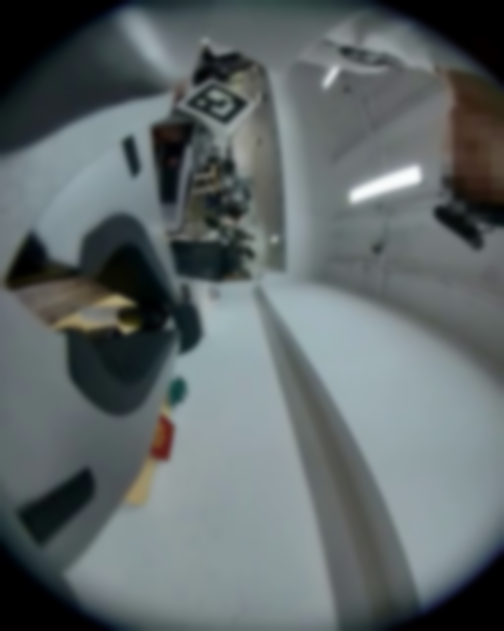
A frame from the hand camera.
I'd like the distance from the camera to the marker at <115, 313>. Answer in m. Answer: roughly 0.10 m
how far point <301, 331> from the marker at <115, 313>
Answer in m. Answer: roughly 1.10 m
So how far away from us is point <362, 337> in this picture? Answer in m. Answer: roughly 0.92 m
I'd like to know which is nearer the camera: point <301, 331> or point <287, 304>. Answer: point <301, 331>
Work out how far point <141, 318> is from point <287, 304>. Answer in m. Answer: roughly 1.71 m
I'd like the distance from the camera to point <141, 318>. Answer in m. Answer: roughly 0.10 m
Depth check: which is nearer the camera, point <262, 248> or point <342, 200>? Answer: point <342, 200>
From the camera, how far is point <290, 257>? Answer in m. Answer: roughly 3.16 m
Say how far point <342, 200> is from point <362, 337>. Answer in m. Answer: roughly 3.48 m
